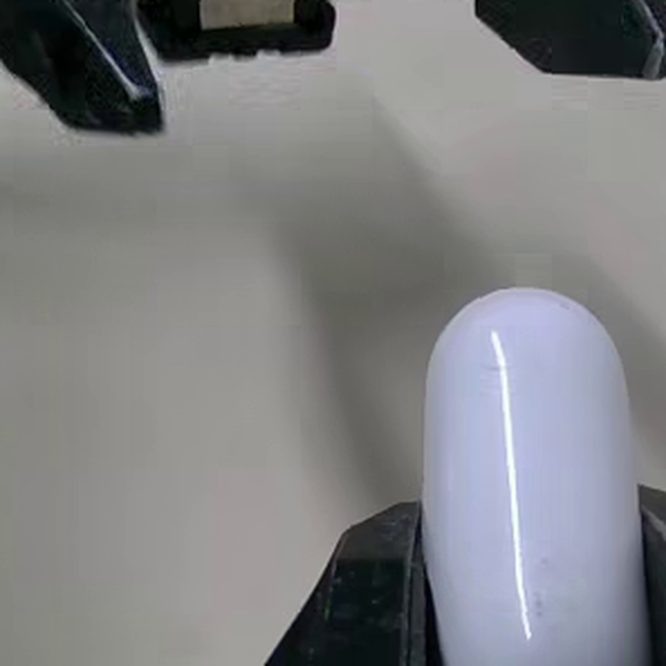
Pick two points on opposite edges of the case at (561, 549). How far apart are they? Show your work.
Actual size ~ 1.9 cm
Opposite edges: (425, 560), (642, 544)
Size in the image = sqrt((642 - 425)**2 + (560 - 544)**2) = 218 px
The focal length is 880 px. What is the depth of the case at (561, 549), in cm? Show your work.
Depth = focal length * actual size / size in the image = 880 * 1.9 / 218 = 7.7 cm
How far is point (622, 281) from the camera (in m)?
0.262
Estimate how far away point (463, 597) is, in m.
0.075
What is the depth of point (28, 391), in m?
0.251
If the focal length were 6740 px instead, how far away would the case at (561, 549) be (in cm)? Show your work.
Depth = focal length * actual size / size in the image = 6740 * 1.9 / 218 = 58.7 cm
